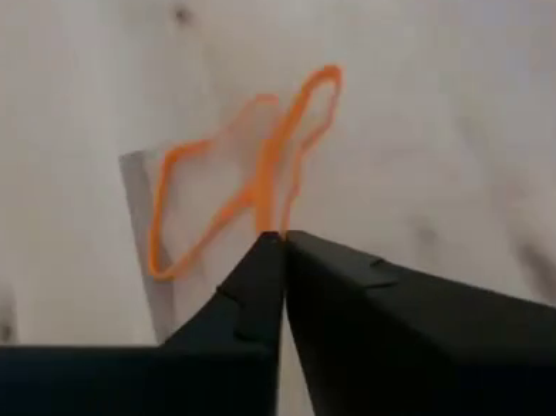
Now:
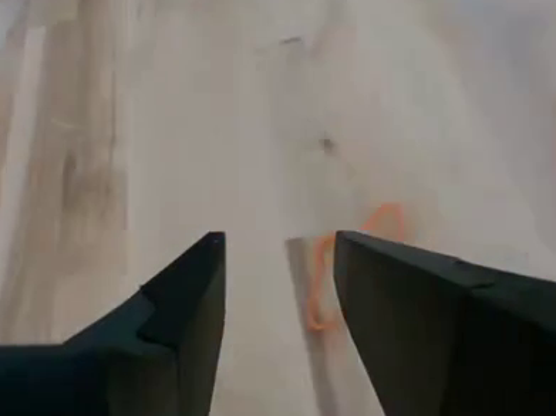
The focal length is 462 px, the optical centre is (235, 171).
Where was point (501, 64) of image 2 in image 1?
out of view
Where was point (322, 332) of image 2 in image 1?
[170, 282]
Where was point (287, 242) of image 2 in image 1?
[124, 157]
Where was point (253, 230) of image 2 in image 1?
[74, 143]
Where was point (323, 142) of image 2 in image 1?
[176, 13]
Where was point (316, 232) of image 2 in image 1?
[165, 138]
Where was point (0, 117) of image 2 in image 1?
out of view
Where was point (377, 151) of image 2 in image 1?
[249, 19]
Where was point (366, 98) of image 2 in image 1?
out of view
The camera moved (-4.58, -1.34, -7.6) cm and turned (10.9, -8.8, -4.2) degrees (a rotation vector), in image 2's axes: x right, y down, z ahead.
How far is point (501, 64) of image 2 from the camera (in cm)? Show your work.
In image 1: out of view, so can't triangulate
Depth ~ 30.2 cm
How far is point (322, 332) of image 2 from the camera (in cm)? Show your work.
In image 1: (170, 282)
Lens distortion: small
Corrected for the turn = (170, 282) rotated by (-10.9, 8.8, 4.2) degrees = (228, 376)
Disparity in x = 228 - 322 = -94 px
Pixels from centre = 228 - 235 = -7 px
Depth = (focal length * move right - pixels from centre * move ahead) / disparity = (462 * (-4.58) - (-7) * (-7.6)) / (-94) = (-2115.96 - 53.2) / (-94) = -2169.16 / (-94) = 23.1 cm
